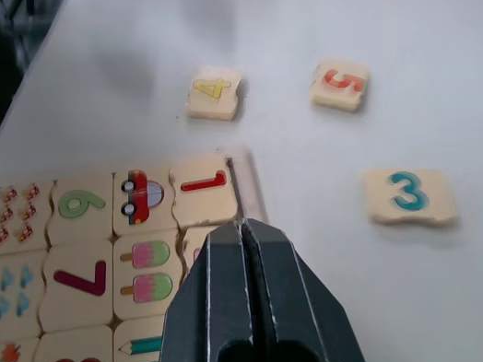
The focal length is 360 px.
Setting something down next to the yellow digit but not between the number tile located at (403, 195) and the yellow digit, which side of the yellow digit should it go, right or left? left
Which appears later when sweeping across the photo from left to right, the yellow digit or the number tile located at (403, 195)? the number tile
